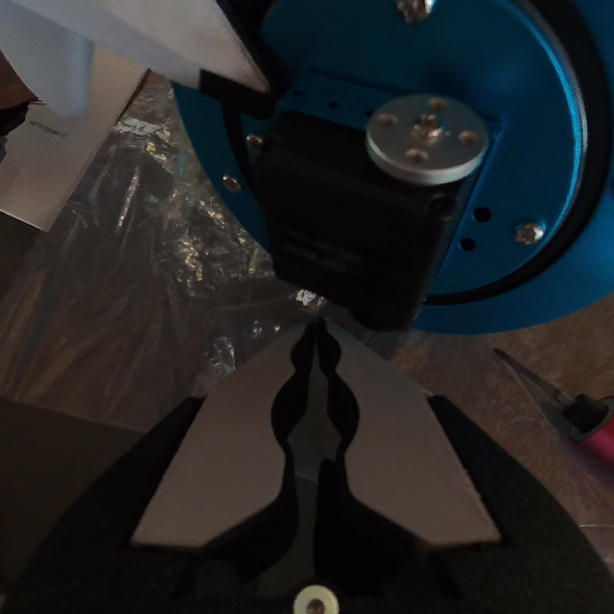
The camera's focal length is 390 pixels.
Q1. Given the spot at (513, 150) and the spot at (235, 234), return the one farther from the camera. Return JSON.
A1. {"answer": "spot at (235, 234)"}

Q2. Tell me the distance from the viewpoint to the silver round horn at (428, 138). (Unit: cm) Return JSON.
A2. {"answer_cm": 7.0}

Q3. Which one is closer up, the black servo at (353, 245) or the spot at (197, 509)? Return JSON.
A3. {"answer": "spot at (197, 509)"}

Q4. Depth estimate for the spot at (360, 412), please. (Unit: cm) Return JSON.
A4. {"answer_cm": 8.7}

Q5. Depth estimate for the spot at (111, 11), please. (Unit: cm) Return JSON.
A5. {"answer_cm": 8.2}

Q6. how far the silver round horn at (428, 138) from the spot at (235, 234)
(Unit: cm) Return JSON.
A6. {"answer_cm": 11.7}

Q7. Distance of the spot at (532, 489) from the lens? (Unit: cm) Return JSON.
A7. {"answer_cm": 6.6}

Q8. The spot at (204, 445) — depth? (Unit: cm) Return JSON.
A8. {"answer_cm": 7.9}

